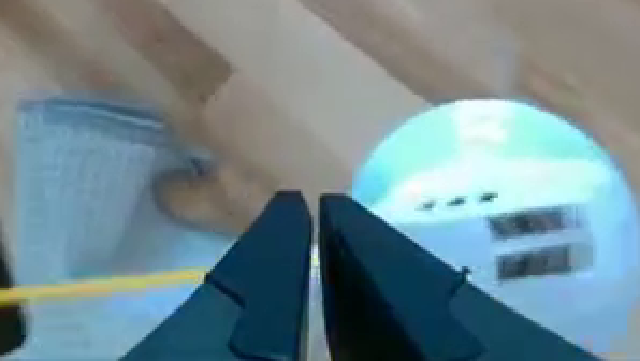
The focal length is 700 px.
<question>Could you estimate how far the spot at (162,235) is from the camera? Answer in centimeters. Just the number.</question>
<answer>33.2</answer>
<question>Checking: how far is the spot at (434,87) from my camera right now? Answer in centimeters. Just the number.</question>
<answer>32.3</answer>
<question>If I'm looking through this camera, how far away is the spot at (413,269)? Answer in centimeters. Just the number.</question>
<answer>7.9</answer>
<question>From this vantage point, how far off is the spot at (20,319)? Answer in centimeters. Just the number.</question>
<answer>25.8</answer>
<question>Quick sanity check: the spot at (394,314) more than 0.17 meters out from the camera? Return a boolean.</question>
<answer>false</answer>
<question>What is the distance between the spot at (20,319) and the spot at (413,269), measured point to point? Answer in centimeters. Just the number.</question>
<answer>22.1</answer>
